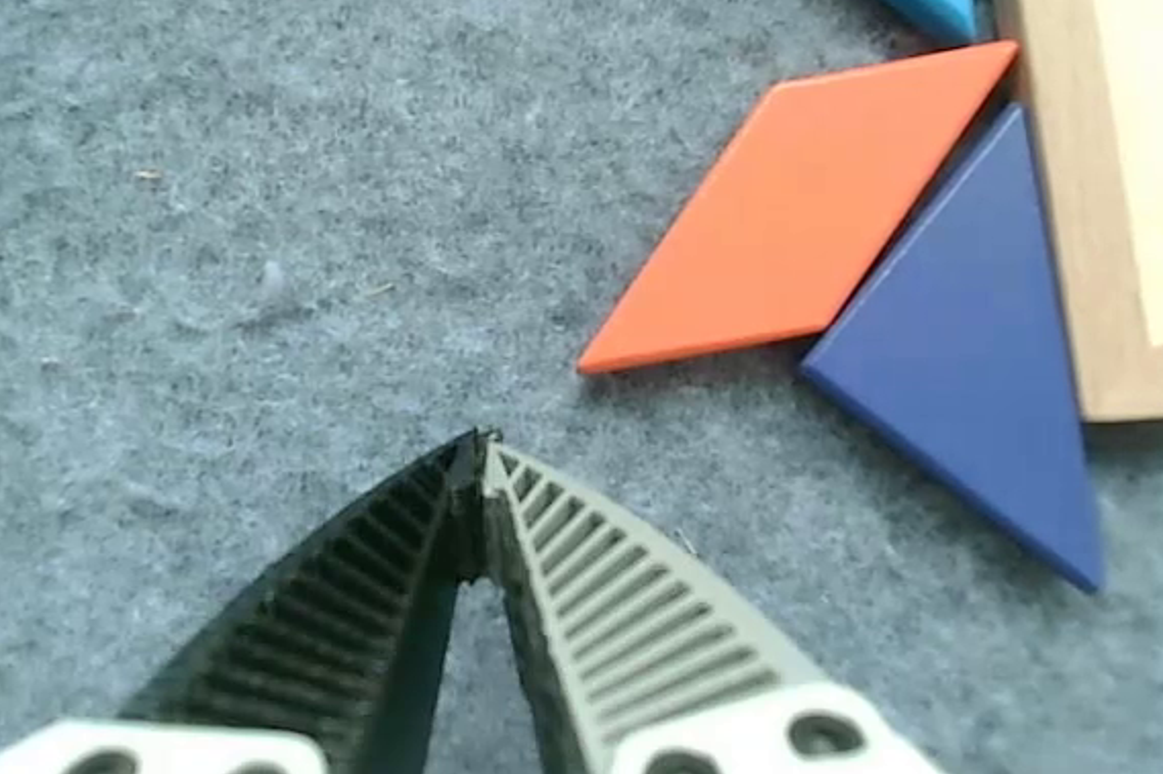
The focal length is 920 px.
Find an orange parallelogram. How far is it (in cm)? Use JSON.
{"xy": [802, 203], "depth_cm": 12.5}
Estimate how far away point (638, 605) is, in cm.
9.4
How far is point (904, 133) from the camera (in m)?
0.12
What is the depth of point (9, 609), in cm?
14.3
